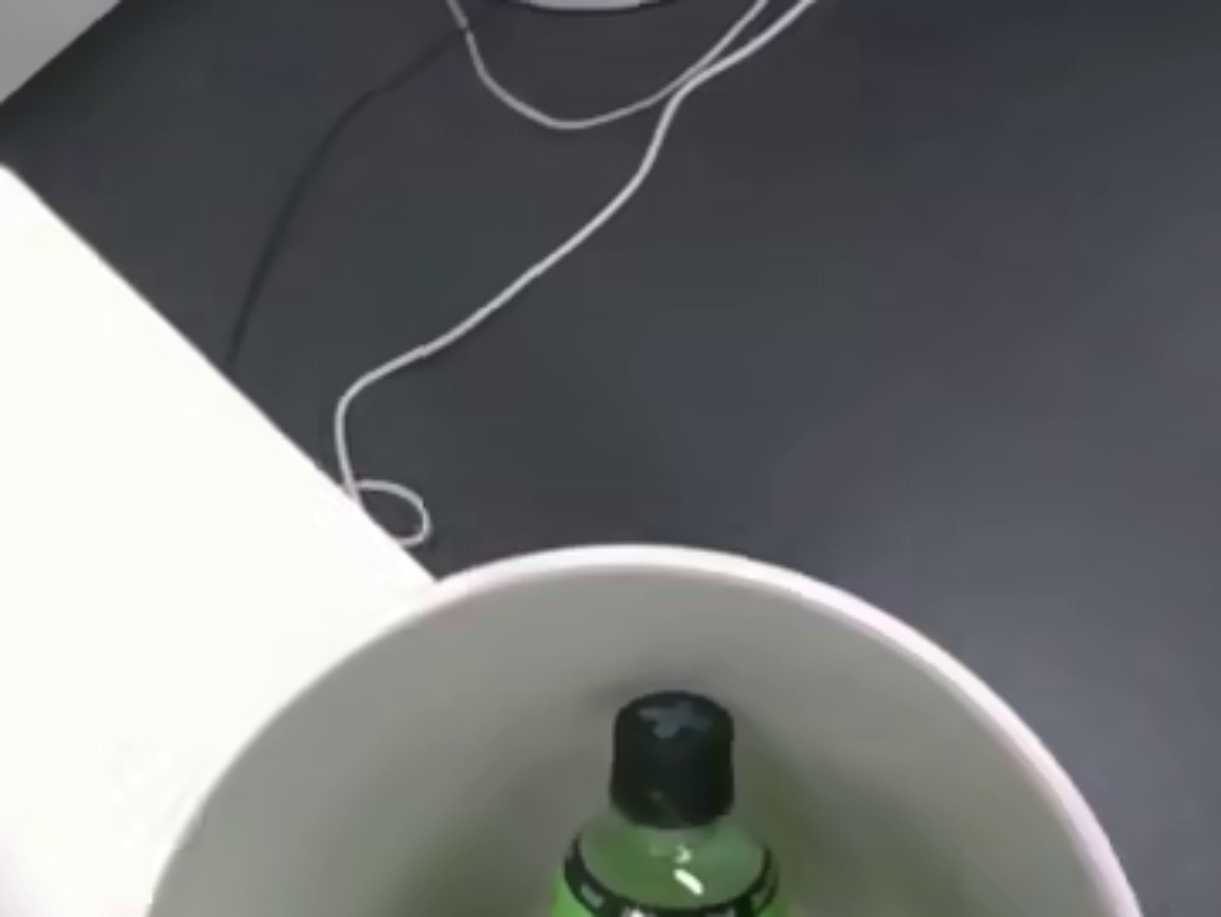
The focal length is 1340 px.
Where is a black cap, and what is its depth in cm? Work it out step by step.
Position in the image: (661, 756)
Edges: (671, 691), (671, 827)
Size in pixels = 827 - 691 = 136 px
True size ~ 3.4 cm
Depth = focal length * true size / size in pixels = 1340 * 3.4 / 136 = 33.5 cm
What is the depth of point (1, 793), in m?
0.541
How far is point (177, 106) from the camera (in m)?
1.643
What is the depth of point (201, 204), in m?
1.580
